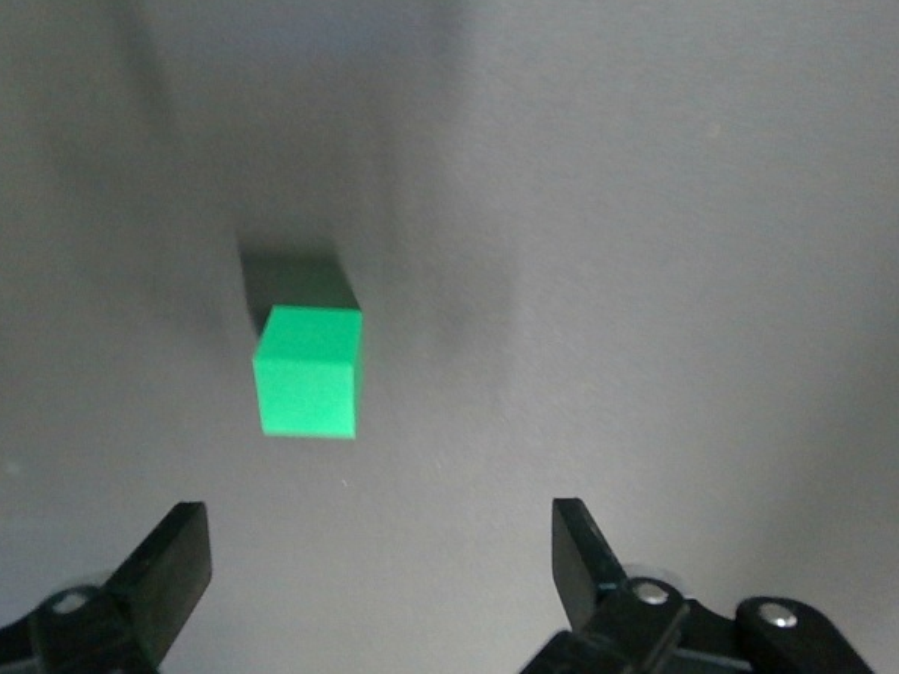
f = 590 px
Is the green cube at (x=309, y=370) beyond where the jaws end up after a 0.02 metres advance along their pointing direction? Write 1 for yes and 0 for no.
1
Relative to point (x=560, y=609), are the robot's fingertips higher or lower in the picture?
higher
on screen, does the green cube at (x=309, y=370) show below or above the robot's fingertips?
above
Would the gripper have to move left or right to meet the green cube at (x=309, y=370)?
left
